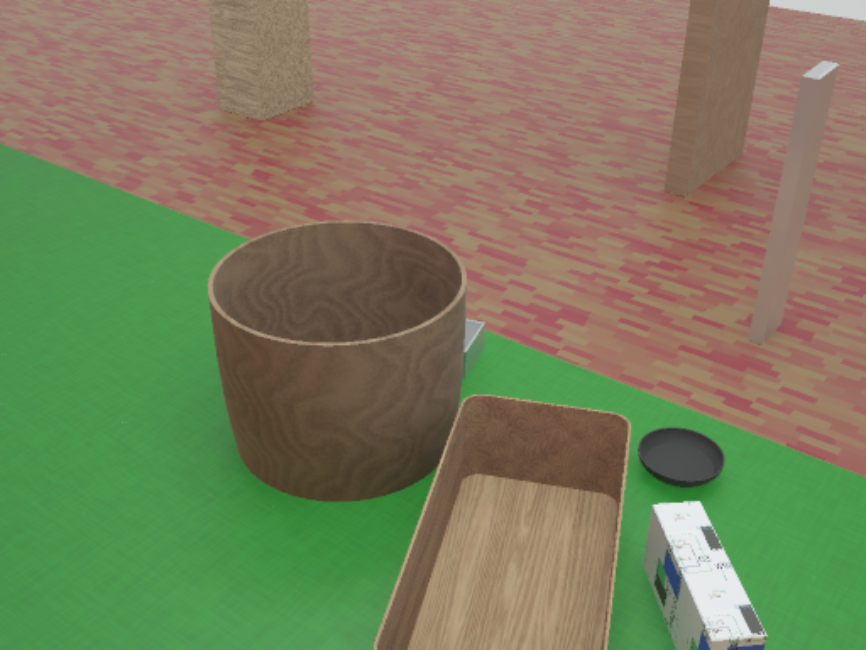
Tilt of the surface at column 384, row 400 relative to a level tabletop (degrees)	89
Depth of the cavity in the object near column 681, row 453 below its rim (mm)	10
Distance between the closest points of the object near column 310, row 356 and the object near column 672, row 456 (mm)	139
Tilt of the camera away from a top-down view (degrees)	58
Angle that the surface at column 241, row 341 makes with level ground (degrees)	90
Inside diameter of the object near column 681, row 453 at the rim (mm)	61
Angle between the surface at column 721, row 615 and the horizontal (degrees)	0
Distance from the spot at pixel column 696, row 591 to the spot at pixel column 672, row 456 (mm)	195
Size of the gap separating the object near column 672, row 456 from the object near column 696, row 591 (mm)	67
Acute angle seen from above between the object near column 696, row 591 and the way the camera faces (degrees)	6
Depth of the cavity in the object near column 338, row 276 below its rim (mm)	136
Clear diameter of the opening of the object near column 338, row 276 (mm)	179
